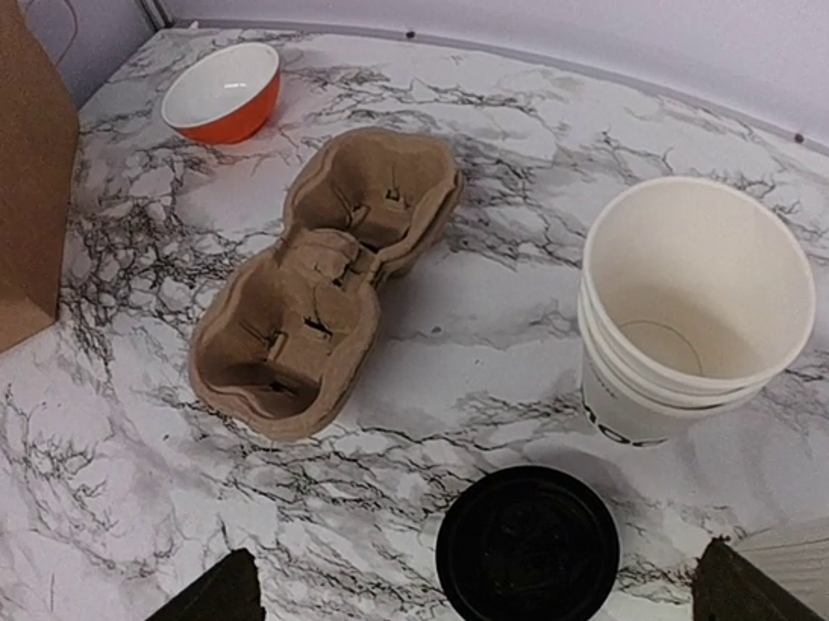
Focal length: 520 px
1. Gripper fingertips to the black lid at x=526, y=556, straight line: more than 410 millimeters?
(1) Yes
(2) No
2
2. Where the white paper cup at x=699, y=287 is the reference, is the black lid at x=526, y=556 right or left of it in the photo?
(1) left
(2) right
1
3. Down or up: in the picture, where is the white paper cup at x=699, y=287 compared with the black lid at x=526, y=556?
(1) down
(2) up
2
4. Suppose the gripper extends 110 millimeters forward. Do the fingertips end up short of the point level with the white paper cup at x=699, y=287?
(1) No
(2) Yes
2
